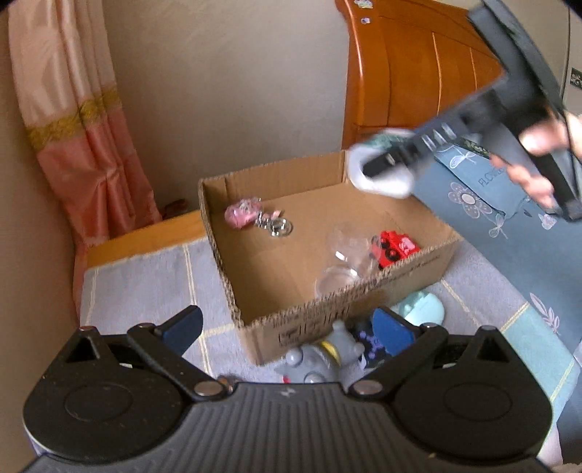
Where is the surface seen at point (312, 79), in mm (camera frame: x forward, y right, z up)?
(811, 87, 567)

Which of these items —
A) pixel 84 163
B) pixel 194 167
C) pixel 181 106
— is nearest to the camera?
pixel 84 163

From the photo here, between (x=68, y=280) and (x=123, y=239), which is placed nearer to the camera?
(x=123, y=239)

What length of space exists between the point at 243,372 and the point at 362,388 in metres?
0.208

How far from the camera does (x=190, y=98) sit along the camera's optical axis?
28.55 inches

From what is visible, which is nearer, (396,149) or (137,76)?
(396,149)

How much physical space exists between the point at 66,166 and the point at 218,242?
0.425m

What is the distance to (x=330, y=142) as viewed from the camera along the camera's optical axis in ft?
3.291

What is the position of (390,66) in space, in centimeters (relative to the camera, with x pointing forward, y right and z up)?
(68.5, 32.9, 56.7)

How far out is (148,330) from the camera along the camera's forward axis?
87 millimetres

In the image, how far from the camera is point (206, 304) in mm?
294

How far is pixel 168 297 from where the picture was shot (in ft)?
0.971

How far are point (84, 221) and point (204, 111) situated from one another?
0.501m

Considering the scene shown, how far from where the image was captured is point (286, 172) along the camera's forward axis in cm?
40.9

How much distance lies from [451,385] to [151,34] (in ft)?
3.039

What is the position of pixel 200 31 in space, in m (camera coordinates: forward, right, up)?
(0.591, -0.258, 0.634)

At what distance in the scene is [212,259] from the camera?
0.344 meters

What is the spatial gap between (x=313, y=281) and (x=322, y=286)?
13 millimetres

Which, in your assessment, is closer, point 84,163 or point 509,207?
point 84,163

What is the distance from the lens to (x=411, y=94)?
0.753 meters

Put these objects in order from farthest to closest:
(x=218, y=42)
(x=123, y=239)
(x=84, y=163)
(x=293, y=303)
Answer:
(x=218, y=42) > (x=84, y=163) > (x=123, y=239) > (x=293, y=303)

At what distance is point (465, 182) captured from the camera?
67.8 cm

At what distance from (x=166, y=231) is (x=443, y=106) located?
1026 millimetres
